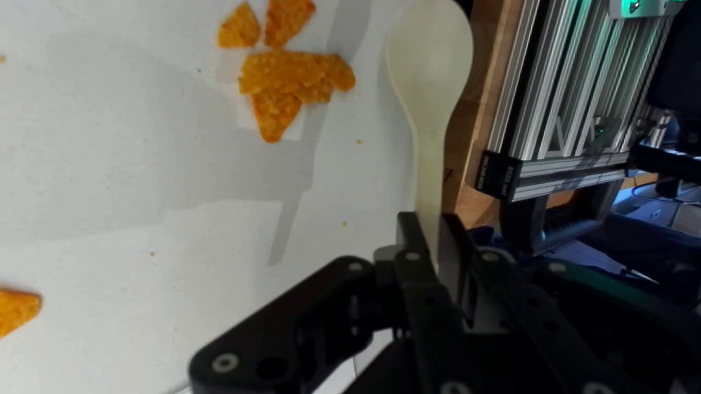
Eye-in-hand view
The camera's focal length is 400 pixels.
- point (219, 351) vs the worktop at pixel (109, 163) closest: Point (219, 351).
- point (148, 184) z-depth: 14.5cm.
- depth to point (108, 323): 15.3cm.
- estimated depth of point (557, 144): 36.8cm.
